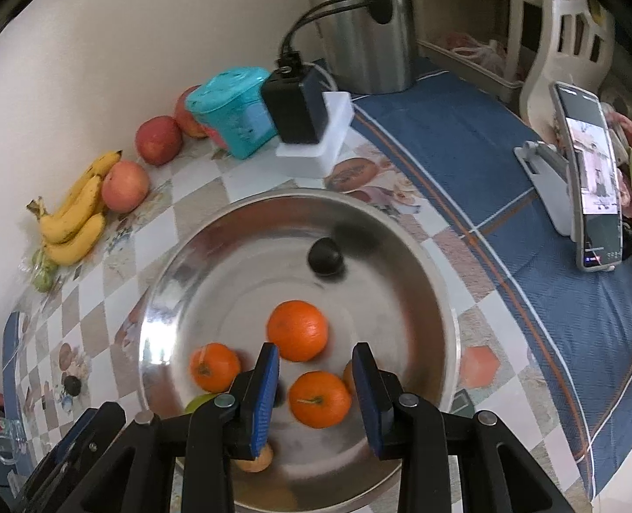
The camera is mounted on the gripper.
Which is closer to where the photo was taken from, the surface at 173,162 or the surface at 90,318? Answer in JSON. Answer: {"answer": "surface at 90,318"}
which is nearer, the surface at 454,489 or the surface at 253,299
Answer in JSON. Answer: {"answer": "surface at 454,489"}
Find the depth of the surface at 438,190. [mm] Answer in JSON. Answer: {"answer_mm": 210}
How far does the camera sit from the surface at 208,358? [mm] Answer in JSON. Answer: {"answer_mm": 157}
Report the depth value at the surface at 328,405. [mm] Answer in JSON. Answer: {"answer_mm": 133}
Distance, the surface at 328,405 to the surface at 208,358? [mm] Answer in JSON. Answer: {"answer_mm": 83}
